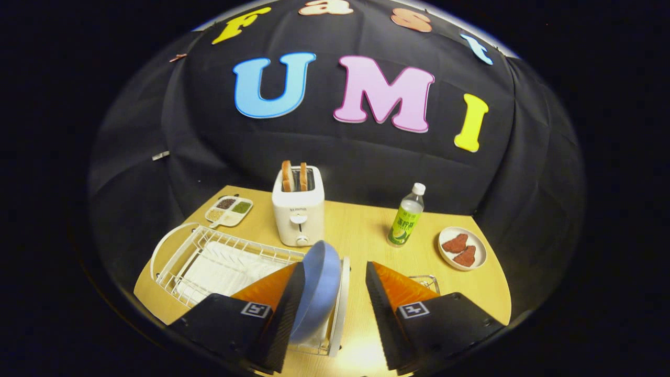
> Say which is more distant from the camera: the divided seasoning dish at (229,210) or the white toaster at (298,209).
the divided seasoning dish
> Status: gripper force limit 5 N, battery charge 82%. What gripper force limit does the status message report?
The reported gripper force limit is 5 N.
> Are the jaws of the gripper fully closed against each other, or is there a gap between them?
Open, with a gap between them
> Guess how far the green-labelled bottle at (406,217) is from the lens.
38.7 centimeters
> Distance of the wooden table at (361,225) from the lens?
52.5 centimeters
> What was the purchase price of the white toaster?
The photo cannot show its price.
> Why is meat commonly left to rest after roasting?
Resting helps the meat retain its juices when it is carved.
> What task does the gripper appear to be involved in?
Handling a blue dish at a rack
